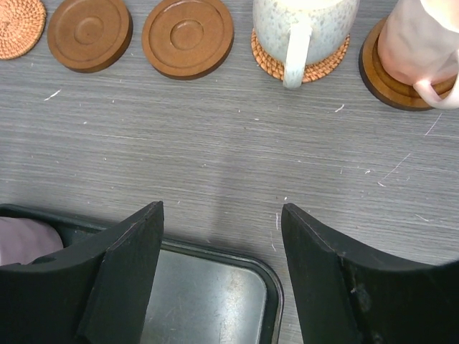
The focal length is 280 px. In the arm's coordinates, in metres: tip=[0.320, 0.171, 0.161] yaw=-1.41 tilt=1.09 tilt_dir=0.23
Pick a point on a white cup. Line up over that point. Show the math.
White cup: at (300, 32)
Going straight down, the gripper lands at: (243, 222)
Error right in the image ~ 0.056 m
Error up in the image ~ 0.146 m
Image right, in the arm's axes = (cos(yaw), sin(yaw)) = (cos(-1.41), sin(-1.41)) = (0.160, -0.987)
Image up, in the arm's axes = (-sin(yaw), cos(yaw)) = (0.987, 0.160)
Move = error right * image right + error up * image up = 0.056 * (0.160, -0.987) + 0.146 * (0.987, 0.160) = (0.153, -0.032) m
New position = tip + move = (0.320, 0.171) + (0.153, -0.032) = (0.473, 0.139) m
Distance to move = sqrt(0.153**2 + (-0.032)**2) = 0.156 m
Lined up before moving (within 0.02 m)? 0.156 >= 0.02, so no
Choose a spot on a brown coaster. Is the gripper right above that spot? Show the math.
Brown coaster: at (187, 34)
Going straight down, the gripper lands at: (243, 222)
Error right in the image ~ -0.061 m
Error up in the image ~ 0.219 m
Image right, in the arm's axes = (cos(yaw), sin(yaw)) = (cos(-1.41), sin(-1.41)) = (0.160, -0.987)
Image up, in the arm's axes = (-sin(yaw), cos(yaw)) = (0.987, 0.160)
Move = error right * image right + error up * image up = -0.061 * (0.160, -0.987) + 0.219 * (0.987, 0.160) = (0.206, 0.095) m
New position = tip + move = (0.320, 0.171) + (0.206, 0.095) = (0.526, 0.266) m
Distance to move = sqrt(0.206**2 + 0.095**2) = 0.227 m
Lined up (within 0.02 m)? 0.227 >= 0.02, so no
